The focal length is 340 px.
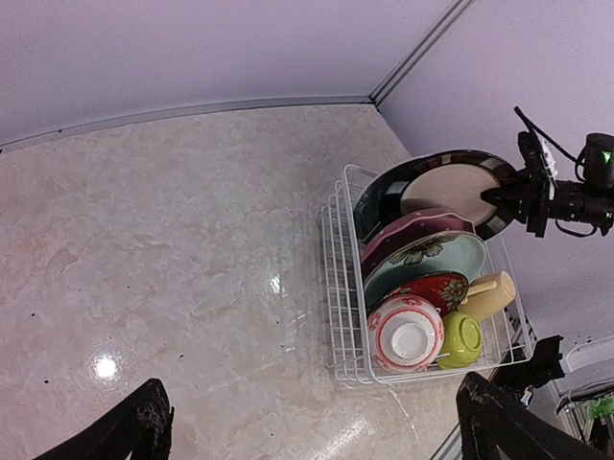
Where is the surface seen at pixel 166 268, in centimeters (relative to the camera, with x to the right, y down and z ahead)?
(-17.9, 4.8, 40.3)

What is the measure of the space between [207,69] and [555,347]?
2.761ft

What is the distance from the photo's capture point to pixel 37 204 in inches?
13.61

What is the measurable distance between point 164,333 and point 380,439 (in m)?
0.335

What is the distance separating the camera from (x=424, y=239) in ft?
1.332

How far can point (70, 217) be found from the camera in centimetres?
36.5

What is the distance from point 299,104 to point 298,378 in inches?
22.05

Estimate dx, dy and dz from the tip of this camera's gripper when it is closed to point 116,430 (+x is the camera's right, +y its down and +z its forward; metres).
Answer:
(-0.049, -0.001, -0.030)

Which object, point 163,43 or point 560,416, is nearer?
point 163,43

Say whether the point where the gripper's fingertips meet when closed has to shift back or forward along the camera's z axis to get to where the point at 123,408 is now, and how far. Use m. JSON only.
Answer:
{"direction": "back", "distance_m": 0.022}

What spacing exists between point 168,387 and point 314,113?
1.953 ft

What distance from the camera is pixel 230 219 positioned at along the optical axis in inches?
19.01

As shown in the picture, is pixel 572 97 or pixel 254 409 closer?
pixel 254 409

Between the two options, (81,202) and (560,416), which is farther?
(560,416)

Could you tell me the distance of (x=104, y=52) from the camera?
1.192 feet

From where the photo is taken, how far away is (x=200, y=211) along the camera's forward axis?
1.524 feet

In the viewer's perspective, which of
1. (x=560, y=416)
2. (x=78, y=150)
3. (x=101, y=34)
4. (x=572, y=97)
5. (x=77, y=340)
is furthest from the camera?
(x=560, y=416)

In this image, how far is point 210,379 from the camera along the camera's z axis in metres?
0.364

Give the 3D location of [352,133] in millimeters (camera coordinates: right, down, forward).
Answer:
(100, -218, 737)

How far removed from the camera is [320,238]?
0.549 m

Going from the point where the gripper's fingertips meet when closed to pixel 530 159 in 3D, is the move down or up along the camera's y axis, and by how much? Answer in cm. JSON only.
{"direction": "up", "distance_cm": 14.1}

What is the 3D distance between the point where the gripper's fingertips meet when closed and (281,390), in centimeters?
34.2

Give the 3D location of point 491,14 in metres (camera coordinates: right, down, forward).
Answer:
(0.433, -0.509, 0.602)

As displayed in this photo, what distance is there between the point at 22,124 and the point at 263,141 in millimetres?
416

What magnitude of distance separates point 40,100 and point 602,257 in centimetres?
109.3

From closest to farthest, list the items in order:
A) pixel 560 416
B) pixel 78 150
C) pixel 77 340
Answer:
pixel 77 340 → pixel 78 150 → pixel 560 416

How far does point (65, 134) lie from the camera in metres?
0.411
